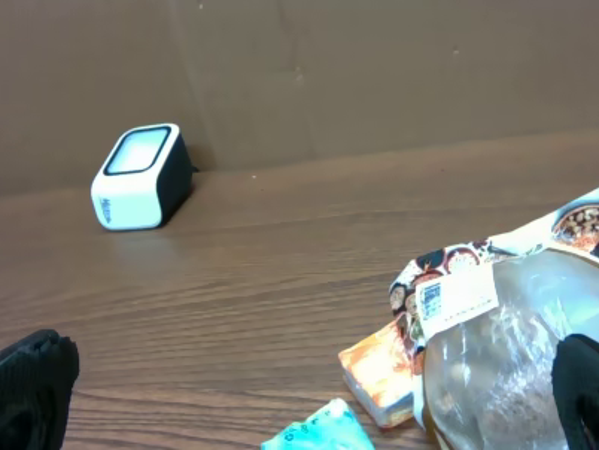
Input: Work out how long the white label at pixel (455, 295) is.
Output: about 4.7 cm
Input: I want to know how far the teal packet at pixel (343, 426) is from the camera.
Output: about 25.2 cm
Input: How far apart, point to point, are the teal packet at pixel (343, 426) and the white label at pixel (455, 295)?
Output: about 9.1 cm
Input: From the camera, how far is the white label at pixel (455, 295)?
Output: about 26.6 cm
